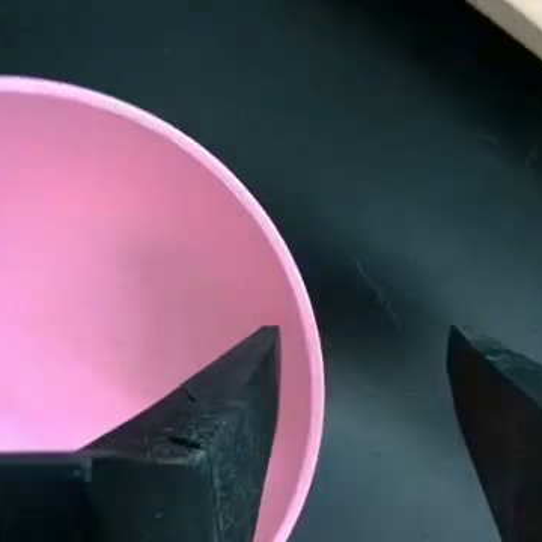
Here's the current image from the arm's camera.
<question>How far do I need to slide sideways to line up with the pink bowl at (30, 286)?
[A] left 11 centimetres
[B] right 11 centimetres</question>
<answer>[A] left 11 centimetres</answer>
<question>The pink bowl at (30, 286): how far in front of the fingers, along the direction the hand points?
[A] 9 centimetres
[B] 5 centimetres
[C] 2 centimetres
[D] 3 centimetres</question>
<answer>[B] 5 centimetres</answer>
